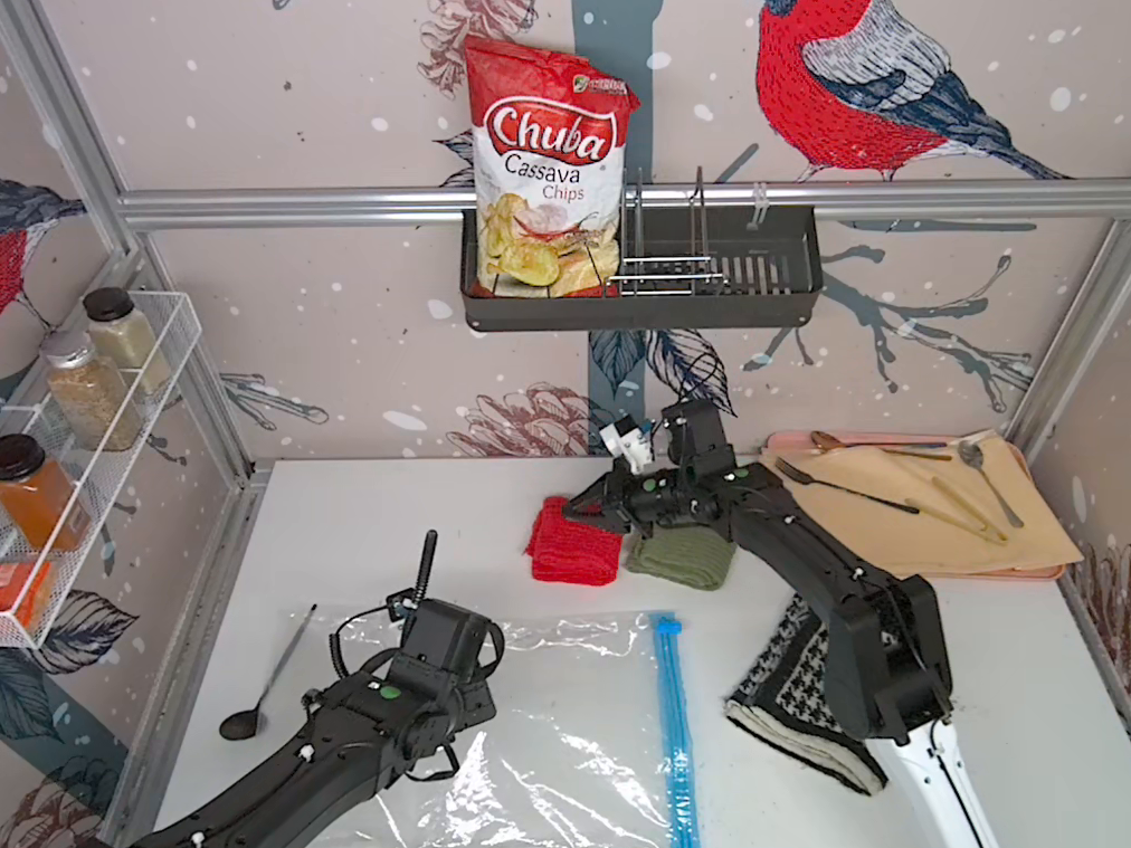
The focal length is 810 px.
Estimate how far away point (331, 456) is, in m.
1.282
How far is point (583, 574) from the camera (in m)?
1.079
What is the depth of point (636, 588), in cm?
108.5
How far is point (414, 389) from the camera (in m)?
1.209
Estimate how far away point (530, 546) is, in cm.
109.1
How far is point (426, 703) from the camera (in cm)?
62.8
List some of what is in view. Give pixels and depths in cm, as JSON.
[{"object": "silver spoon", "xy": [970, 453], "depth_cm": 122.8}, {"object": "beige tongs", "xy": [986, 525], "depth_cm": 114.5}, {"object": "pink tray", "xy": [809, 439], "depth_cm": 125.0}, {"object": "gold spoon", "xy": [823, 440], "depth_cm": 124.7}]
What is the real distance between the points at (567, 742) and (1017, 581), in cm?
65.2
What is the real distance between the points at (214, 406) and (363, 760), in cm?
79.1
